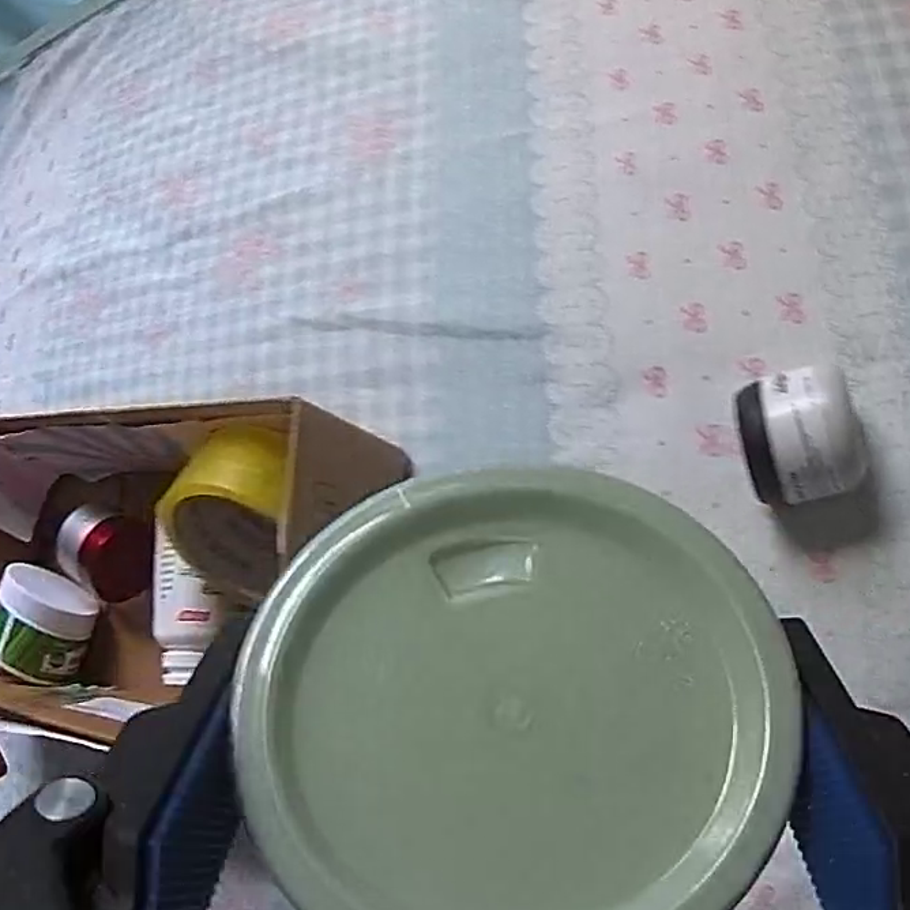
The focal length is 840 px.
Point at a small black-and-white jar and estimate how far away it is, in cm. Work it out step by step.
Pixel: (803, 447)
Edges: (785, 371), (817, 499)
Apparent span = √((817 − 785)² + (499 − 371)²) = 132 px
Real span ≈ 5.3 cm
Depth = focal length × real span / apparent span = 840 × 5.3 / 132 = 33.7 cm
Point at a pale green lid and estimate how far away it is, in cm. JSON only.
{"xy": [508, 739], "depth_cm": 8.9}
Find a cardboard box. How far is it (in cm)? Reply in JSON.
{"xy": [360, 454], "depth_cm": 39.1}
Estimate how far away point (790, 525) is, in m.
0.35
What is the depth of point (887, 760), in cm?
8.0
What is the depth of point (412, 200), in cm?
47.5
